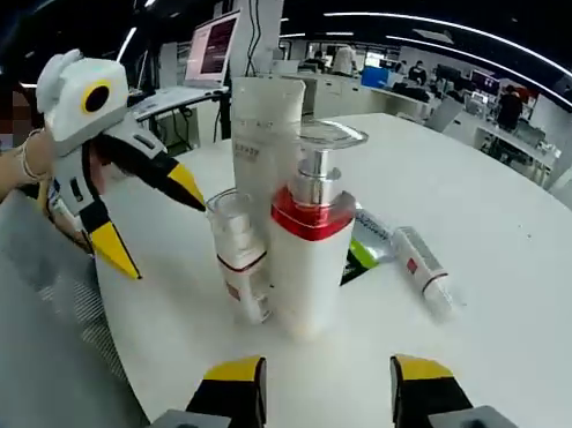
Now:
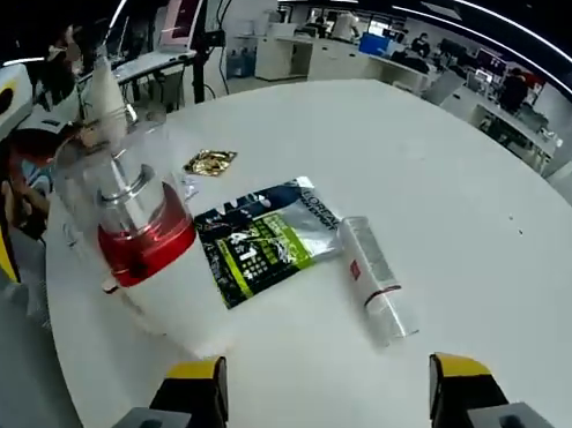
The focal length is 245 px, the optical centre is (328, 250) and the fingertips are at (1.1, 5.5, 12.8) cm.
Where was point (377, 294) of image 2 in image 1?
[431, 280]
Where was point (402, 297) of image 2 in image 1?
[450, 282]
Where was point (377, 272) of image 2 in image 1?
[429, 264]
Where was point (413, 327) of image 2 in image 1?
[463, 301]
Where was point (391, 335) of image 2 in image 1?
[446, 312]
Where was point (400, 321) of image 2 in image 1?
[453, 299]
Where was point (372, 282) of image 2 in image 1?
[427, 272]
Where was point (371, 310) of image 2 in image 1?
[428, 295]
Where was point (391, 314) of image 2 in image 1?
[443, 296]
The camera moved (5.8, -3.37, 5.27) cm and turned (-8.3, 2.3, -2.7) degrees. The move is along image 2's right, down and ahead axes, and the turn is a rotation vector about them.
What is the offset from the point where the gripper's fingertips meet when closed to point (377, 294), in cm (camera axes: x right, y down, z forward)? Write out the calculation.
Same point in image 1: (431, 280)
Lens distortion: small
With the camera's turn undone = (431, 280) rotated by (8.3, -2.3, 2.7) degrees = (418, 249)
Parallax in y = 249 − 294 = -45 px
Pixels from centre = 249 − 250 = -1 px
Depth = (focal length × move down − pixels from centre × move ahead) / parallax = (245 × (-3.37) − (-1) × 5.27) / (-45) = (-825.65 − (-5.27)) / (-45) = -820.38 / (-45) = 18.2 cm
Right of the camera = (x − centre x) × depth / focal length = (377 − 328) × 18.2 / 245 = 3.6 cm
Down from the camera = (y − centre y) × depth / focal length = (294 − 250) × 18.2 / 245 = 3.3 cm
Offset = (right, down, depth) − fingertips = (3.6, 3.3, 18.2) − (1.1, 5.5, 12.8) = (2.5, -2.2, 5.4) cm
Is that point where the fingertips would close? no
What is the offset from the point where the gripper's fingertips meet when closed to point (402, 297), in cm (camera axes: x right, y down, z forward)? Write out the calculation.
Same point in image 1: (450, 282)
Lens distortion: large, but it has little effect on this depth
With the camera's turn undone = (450, 282) rotated by (8.3, -2.3, 2.7) degrees = (436, 251)
Parallax in y = 251 − 297 = -46 px
Pixels from centre = 251 − 250 = 1 px
Depth = (focal length × move down − pixels from centre × move ahead) / parallax = (245 × (-3.37) − 1 × 5.27) / (-46) = (-825.65 − 5.27) / (-46) = -830.92 / (-46) = 18.1 cm
Right of the camera ≈ 5.7 cm
Down from the camera ≈ 3.6 cm
Offset = (right, down, depth) − fingertips = (5.7, 3.6, 18.1) − (1.1, 5.5, 12.8) = (4.6, -1.9, 5.3) cm
Is that point where the fingertips would close? no
